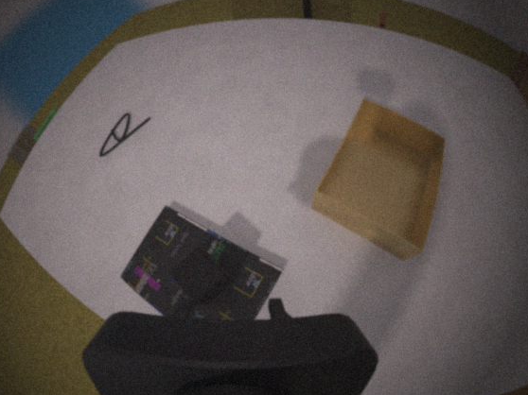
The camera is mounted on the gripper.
For a student exercise: find the displacement, in the gripper frame, from the fingertips to the tray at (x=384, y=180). I need it in mm.
195 mm right, 65 mm up and 131 mm forward, relative to the hand.
Describe the move, relative to the hand, that would put the fingertips at the spot at (x=208, y=182). I need it in mm.
31 mm left, 55 mm up and 191 mm forward, gripper frame.
Q: Based on the wrist camera image, which vertical direction must the end effector shift to point directly at the spot at (x=449, y=300)?
Down from the camera's view.
Compute the distance from the fingertips to the book. I need it in mm.
The fingertips are 154 mm from the book.
Am I, at my fingertips, closer than 100 mm to the spot at (x=360, y=254)? Answer yes or no.
No.
